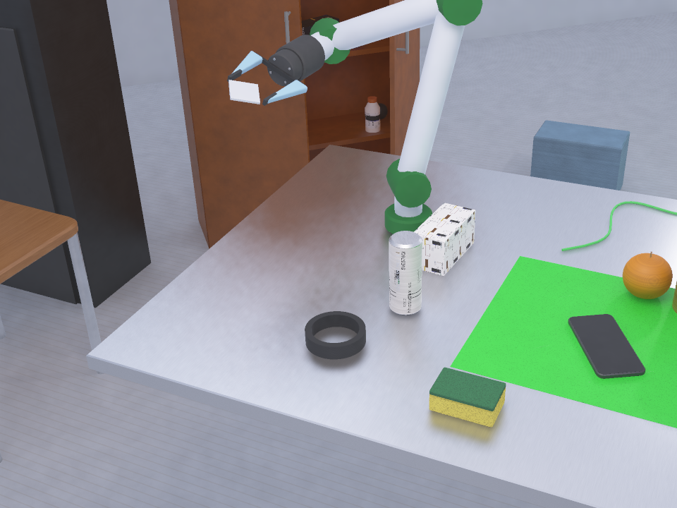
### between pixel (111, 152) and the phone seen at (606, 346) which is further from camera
pixel (111, 152)

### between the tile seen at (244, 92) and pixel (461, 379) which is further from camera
tile seen at (244, 92)

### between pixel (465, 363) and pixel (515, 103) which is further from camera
pixel (515, 103)

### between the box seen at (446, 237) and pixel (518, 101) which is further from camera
pixel (518, 101)

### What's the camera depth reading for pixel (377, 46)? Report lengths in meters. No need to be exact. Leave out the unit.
2.8

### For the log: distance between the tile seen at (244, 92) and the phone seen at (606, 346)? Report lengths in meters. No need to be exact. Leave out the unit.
0.7

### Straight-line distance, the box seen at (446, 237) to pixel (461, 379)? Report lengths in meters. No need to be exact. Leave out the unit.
0.3

